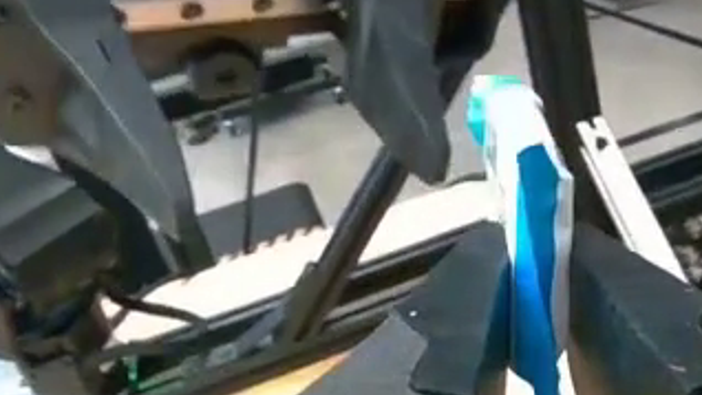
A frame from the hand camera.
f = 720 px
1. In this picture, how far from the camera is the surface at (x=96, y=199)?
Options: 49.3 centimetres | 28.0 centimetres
49.3 centimetres
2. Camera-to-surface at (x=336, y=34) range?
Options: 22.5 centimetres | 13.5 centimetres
22.5 centimetres
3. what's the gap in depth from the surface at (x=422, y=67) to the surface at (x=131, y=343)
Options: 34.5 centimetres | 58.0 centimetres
34.5 centimetres
